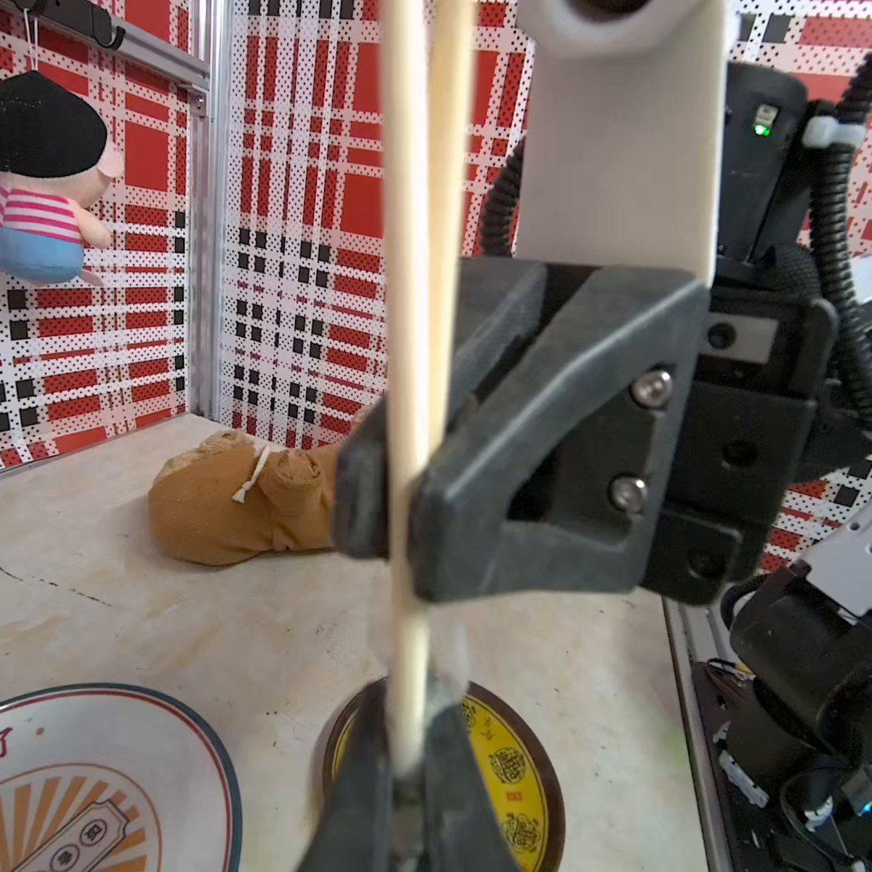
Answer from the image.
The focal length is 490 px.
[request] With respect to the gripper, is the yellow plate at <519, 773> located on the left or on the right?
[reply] Right, as far as I can tell.
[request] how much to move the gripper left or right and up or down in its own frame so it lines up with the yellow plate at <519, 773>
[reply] The gripper should go 0.078 m to the right and 0.251 m down.
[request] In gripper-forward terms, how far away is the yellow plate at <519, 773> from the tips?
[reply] 0.134 m.
